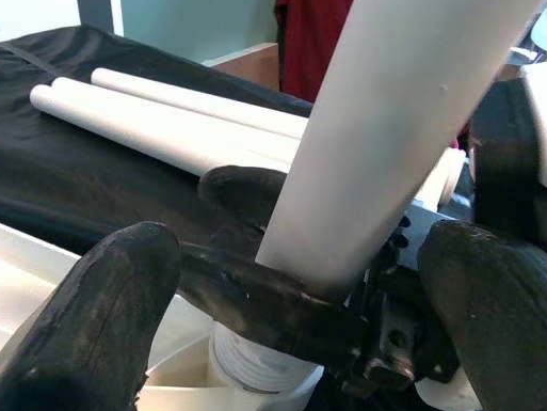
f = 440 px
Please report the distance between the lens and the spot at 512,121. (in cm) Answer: I'd estimate 10.5 cm.
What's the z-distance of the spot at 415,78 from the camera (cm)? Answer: Approximately 9.5 cm.
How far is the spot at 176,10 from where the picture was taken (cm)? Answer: About 89.1 cm.
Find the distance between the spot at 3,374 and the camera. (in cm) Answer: 5.4 cm or so.
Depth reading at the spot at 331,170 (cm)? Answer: Roughly 11.5 cm from the viewpoint.
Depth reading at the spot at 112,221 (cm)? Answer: 28.6 cm, roughly.
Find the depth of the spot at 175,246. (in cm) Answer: Roughly 9.6 cm.
